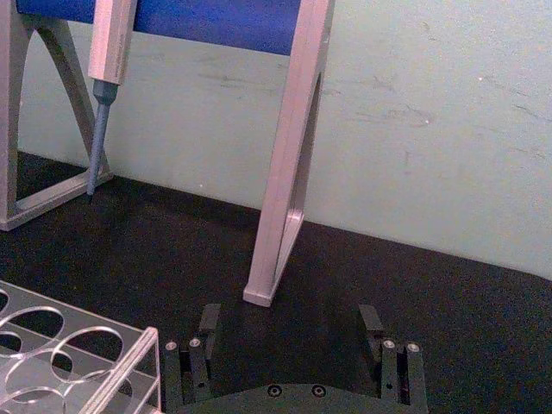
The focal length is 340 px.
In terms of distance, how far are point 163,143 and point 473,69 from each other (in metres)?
0.379

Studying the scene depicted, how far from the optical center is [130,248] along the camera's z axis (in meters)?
0.351

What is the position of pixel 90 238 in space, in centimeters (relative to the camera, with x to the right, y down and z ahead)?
(-19.4, 3.3, 35.7)

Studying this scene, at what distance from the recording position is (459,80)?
0.350 metres

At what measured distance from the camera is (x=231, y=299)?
0.306m

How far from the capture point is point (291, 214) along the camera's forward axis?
41.4 cm

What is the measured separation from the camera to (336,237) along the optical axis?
0.423m

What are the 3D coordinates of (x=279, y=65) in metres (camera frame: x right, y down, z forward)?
(0.007, -0.164, 0.390)

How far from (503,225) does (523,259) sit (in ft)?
0.173

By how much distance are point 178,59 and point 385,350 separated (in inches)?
15.72

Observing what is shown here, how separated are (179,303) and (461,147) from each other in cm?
33.6

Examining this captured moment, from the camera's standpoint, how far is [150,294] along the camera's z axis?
299mm

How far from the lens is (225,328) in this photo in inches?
10.89

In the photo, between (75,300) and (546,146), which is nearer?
(75,300)

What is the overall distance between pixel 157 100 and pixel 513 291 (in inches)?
18.97

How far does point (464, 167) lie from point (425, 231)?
3.51 inches

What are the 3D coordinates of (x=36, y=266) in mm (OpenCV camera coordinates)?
(-218, 55, 309)

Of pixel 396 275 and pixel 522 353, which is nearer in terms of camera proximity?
pixel 522 353

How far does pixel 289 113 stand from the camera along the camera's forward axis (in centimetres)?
26.3

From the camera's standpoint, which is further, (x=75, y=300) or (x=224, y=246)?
(x=224, y=246)

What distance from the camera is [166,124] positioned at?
452mm
